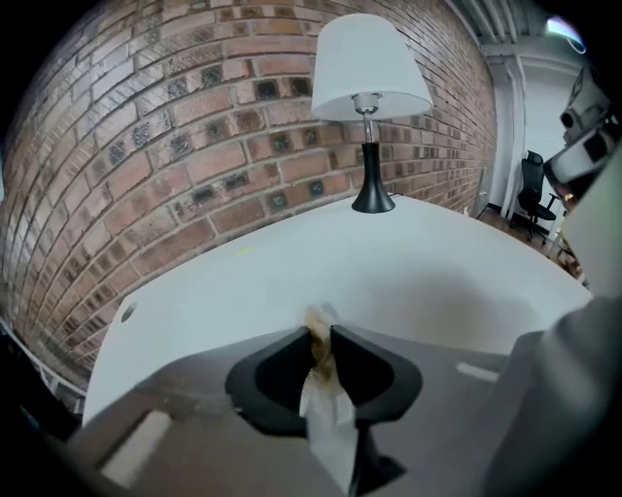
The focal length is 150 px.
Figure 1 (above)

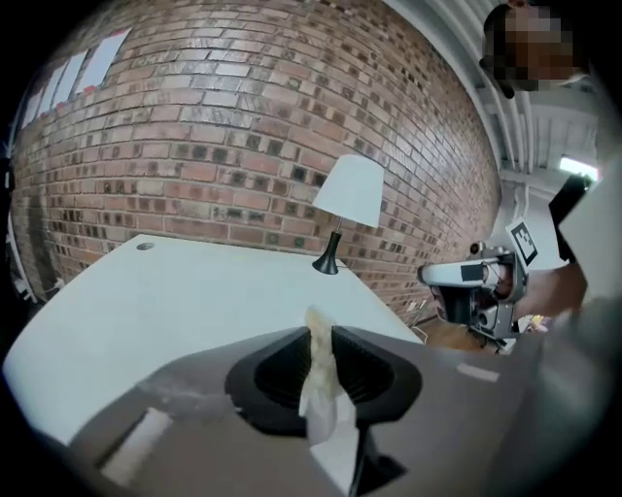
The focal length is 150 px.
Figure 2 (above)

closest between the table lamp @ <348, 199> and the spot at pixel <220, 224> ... The table lamp @ <348, 199>.
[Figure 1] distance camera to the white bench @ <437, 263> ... 146 mm.
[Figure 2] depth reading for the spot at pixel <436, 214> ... 794 mm.
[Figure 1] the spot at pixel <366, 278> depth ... 154 mm.
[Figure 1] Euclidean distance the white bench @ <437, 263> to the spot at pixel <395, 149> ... 438 mm.
